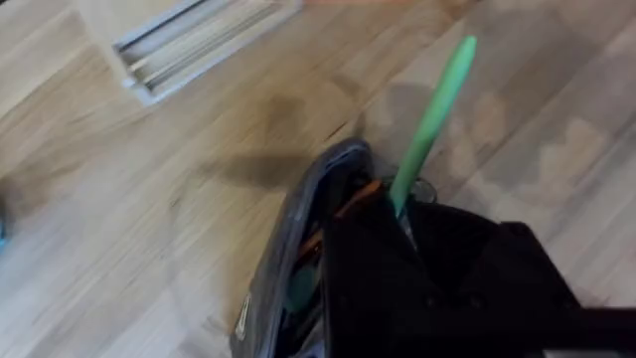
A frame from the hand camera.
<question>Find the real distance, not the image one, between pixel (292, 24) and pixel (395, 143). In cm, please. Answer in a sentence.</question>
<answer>The real-world distance between pixel (292, 24) and pixel (395, 143) is approximately 16.8 cm.</answer>
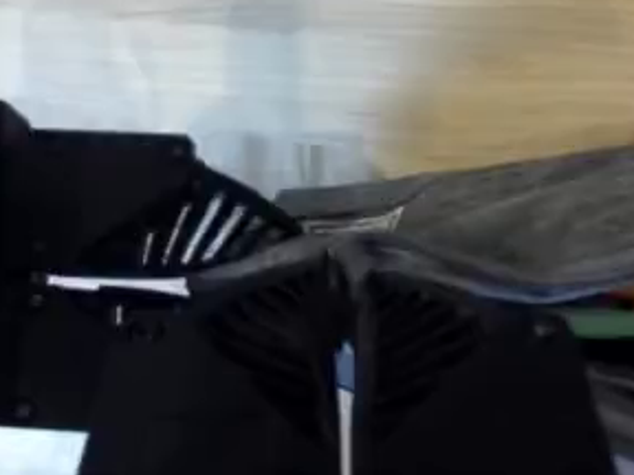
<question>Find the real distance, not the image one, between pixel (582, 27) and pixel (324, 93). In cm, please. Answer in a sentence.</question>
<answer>The real-world distance between pixel (582, 27) and pixel (324, 93) is approximately 10.6 cm.</answer>
